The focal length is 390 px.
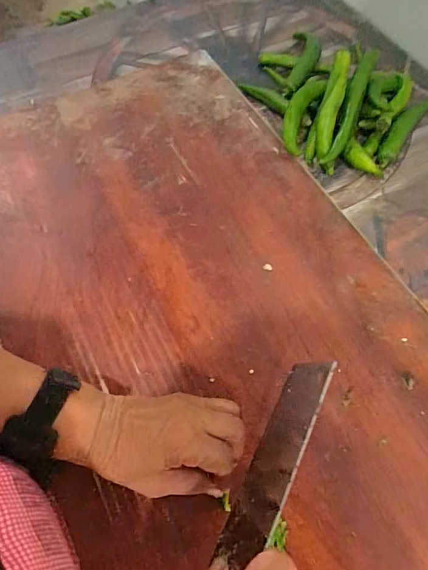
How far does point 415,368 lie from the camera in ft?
1.23

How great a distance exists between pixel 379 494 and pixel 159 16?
2.524 feet

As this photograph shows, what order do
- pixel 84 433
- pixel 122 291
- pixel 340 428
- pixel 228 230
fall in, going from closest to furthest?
1. pixel 84 433
2. pixel 340 428
3. pixel 122 291
4. pixel 228 230

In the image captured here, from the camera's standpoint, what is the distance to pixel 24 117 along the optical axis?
20.90 inches

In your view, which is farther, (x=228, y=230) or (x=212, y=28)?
(x=212, y=28)

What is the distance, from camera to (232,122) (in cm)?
54.0

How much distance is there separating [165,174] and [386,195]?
0.29 meters

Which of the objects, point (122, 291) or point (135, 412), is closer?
point (135, 412)

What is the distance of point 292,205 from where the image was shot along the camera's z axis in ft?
1.56

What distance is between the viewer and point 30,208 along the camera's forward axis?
1.493ft

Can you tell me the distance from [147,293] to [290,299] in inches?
6.01

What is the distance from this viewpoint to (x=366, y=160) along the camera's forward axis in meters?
0.50

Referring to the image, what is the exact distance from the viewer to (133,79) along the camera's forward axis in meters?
0.58

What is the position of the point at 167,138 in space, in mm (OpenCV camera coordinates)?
(-63, -198, 521)

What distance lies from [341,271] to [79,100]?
43.8cm

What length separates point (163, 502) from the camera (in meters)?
0.32

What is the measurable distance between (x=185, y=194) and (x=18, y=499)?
0.35 metres

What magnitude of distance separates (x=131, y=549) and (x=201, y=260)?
0.27 meters

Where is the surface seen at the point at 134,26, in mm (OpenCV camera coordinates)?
(-139, -449, 670)

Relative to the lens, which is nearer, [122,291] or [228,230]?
[122,291]

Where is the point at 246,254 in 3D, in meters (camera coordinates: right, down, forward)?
(0.037, -0.034, 0.438)

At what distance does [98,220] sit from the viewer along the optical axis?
0.45m

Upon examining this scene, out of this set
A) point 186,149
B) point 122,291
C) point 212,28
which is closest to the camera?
point 122,291
